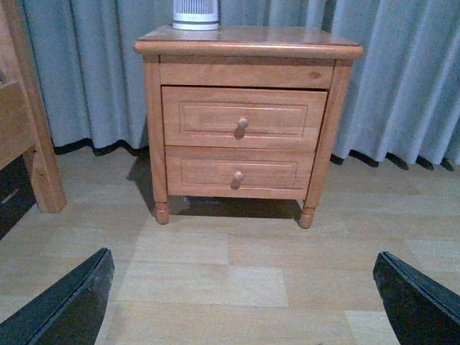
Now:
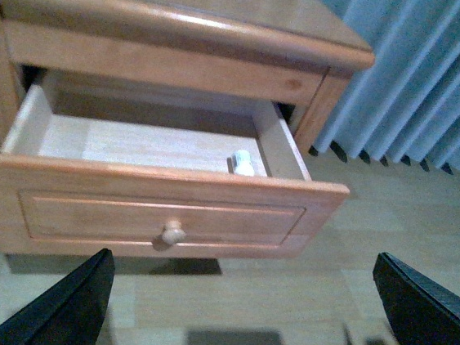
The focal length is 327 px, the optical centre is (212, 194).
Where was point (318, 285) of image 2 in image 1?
out of view
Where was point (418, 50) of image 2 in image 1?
out of view
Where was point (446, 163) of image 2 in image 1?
out of view
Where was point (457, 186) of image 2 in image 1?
out of view
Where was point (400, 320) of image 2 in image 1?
on the gripper
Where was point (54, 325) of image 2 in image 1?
on the gripper
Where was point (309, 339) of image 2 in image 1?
out of view
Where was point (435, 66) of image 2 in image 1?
out of view
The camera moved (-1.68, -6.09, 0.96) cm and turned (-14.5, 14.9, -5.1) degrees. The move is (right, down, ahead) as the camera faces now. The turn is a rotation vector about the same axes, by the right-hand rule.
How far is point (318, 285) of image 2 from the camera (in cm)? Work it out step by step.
In image 1: out of view, so can't triangulate
Depth by eye ≈ 74.3 cm
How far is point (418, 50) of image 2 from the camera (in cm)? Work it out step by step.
In image 1: out of view, so can't triangulate
Depth by eye ≈ 85.3 cm
